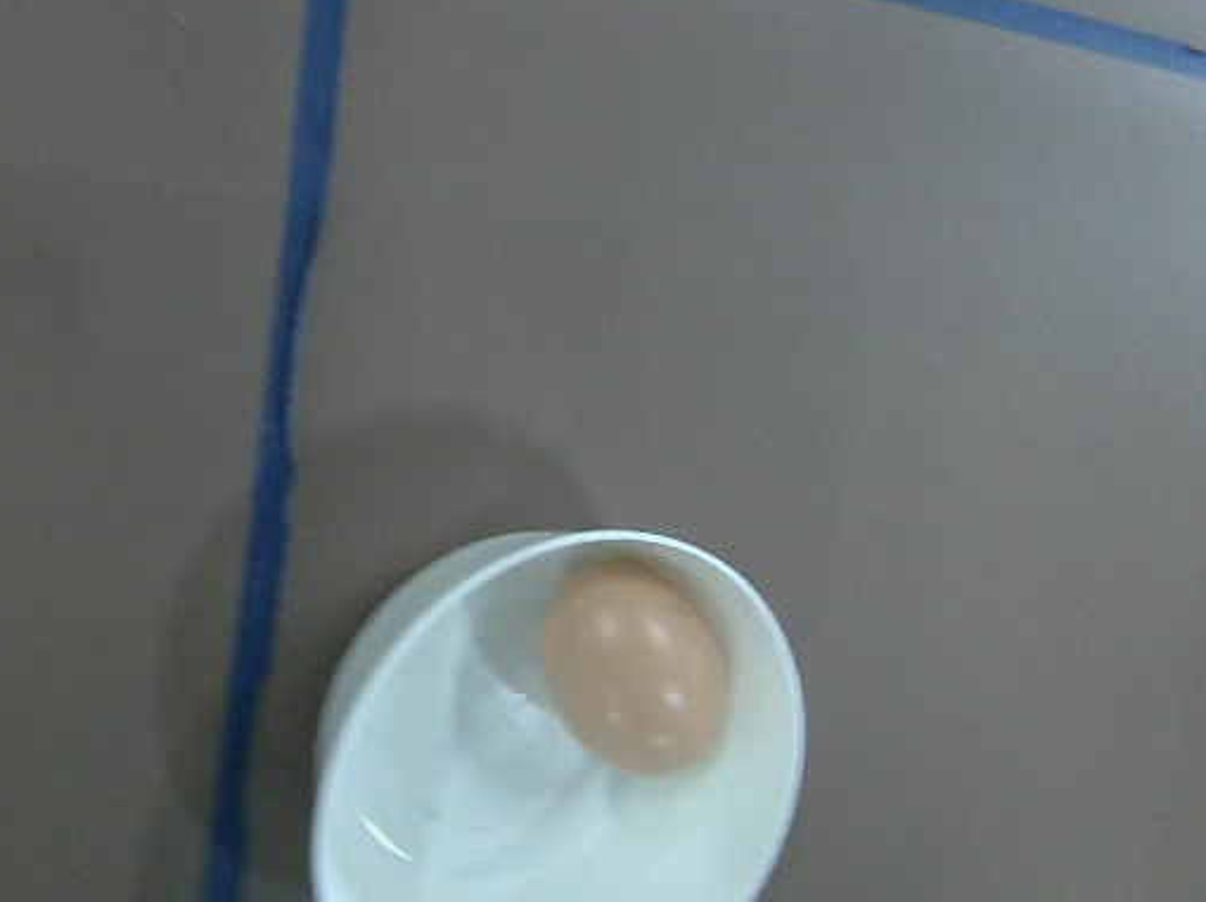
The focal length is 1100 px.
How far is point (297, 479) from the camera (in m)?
0.269
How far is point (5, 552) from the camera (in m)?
0.245
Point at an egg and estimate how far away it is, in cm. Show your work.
Position in the image: (640, 619)
Endpoints: (636, 562), (636, 772)
Size in the image = 772 − 562 = 210 px
Real size ≈ 5.4 cm
Distance = focal length × real size ÷ size in the image = 1100 × 5.4 ÷ 210 = 28.3 cm
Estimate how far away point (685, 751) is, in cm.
28.3
